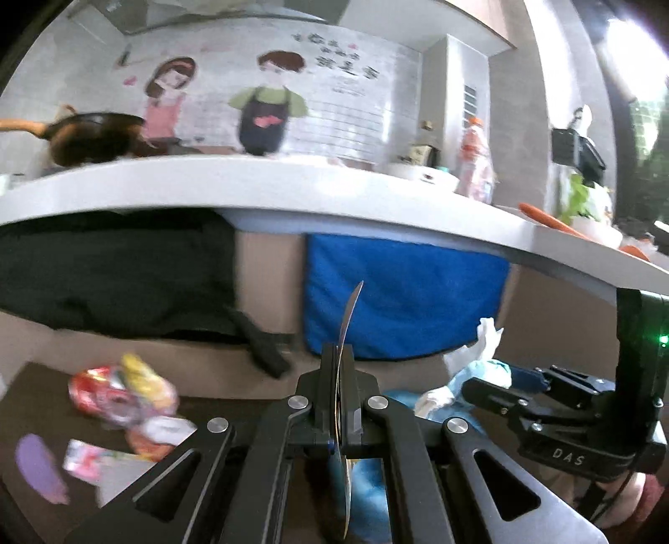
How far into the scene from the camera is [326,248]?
0.294 metres

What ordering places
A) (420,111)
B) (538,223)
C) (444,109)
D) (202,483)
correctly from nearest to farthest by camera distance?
(202,483), (538,223), (444,109), (420,111)

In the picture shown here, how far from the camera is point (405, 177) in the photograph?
0.440 m

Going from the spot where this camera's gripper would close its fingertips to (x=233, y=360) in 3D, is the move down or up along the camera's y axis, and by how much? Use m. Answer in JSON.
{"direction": "down", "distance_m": 0.072}

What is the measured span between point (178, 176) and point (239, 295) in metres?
0.155

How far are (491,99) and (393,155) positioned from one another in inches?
18.05

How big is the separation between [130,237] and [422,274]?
38.2 centimetres

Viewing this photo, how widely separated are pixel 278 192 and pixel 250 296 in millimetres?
128

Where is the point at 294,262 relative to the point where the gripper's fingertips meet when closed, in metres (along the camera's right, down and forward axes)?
(-0.047, -0.059, 0.168)

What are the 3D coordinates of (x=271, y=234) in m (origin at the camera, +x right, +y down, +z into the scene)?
(-0.072, -0.055, 0.283)

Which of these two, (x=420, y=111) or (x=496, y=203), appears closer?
(x=496, y=203)

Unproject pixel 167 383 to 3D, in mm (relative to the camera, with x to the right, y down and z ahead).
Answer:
(-241, 144, 292)

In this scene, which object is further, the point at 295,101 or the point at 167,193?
the point at 295,101

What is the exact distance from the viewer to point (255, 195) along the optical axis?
0.242m

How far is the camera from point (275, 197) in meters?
0.248

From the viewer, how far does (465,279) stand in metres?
0.359

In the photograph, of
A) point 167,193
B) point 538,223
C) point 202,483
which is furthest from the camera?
point 538,223

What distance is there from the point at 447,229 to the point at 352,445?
0.305 metres

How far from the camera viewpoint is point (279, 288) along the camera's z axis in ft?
1.002

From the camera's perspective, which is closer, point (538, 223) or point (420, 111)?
point (538, 223)

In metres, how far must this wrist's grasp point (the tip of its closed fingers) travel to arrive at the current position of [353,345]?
0.214

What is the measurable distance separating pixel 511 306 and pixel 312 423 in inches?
19.69

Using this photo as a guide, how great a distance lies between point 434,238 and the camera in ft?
1.117

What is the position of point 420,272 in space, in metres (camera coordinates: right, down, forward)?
(0.114, -0.014, 0.333)

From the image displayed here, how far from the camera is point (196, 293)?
0.890ft

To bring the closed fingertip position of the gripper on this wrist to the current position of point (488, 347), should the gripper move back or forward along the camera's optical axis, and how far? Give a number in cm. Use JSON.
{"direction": "forward", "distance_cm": 4.5}

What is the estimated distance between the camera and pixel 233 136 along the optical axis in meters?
0.686
